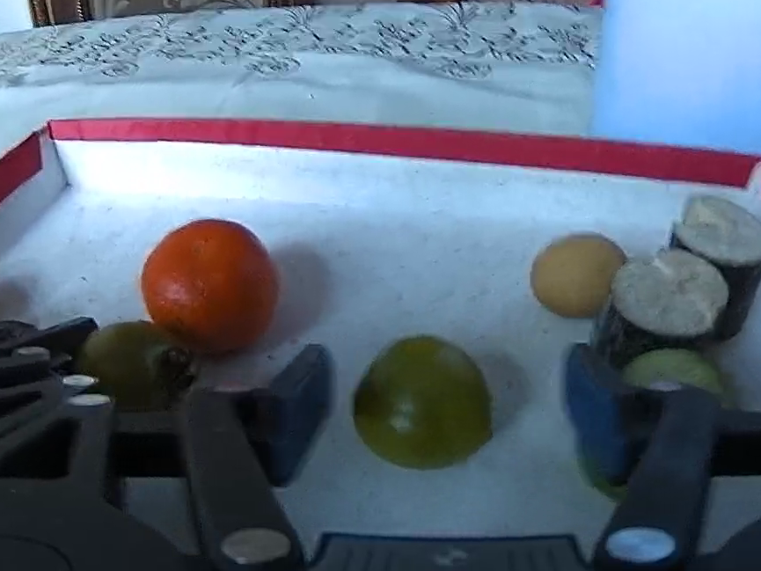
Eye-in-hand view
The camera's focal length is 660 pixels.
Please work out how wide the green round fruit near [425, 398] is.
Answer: Width-wise, the green round fruit near [425, 398] comes in at 3.4 cm.
